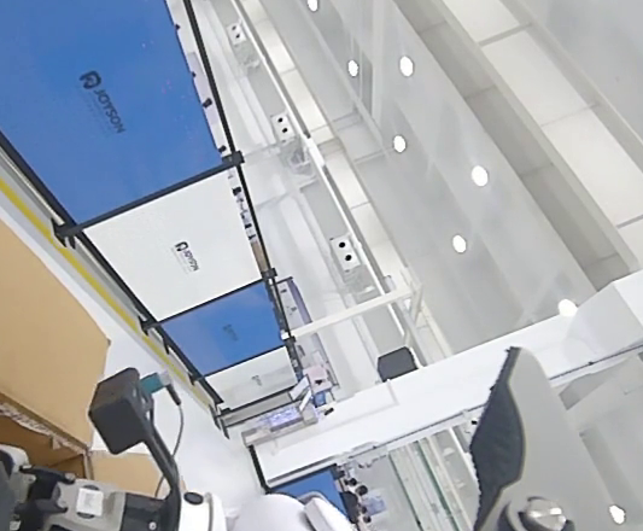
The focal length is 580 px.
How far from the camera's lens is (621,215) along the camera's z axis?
674.4cm

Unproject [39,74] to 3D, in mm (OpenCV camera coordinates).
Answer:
(-1202, -832, 2387)

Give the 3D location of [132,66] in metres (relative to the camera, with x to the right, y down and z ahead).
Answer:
(-0.842, -0.894, 2.569)

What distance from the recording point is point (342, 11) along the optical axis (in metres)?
8.952

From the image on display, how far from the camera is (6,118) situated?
248.0cm

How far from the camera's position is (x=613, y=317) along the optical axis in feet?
21.606

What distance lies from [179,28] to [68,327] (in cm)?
232.8

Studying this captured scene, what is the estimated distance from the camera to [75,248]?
3.307 m

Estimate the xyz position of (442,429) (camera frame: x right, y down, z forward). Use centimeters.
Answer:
(138.2, 188.6, 676.9)

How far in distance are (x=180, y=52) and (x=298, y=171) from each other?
4932 mm

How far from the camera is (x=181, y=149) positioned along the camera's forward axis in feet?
10.106

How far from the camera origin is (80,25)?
2.312 meters

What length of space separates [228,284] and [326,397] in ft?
9.818

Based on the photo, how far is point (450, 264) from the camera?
821.0 centimetres

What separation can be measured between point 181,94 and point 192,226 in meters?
0.995

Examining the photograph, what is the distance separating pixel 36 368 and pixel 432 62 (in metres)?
8.150

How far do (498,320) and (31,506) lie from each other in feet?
26.387

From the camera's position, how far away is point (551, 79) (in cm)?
728.9
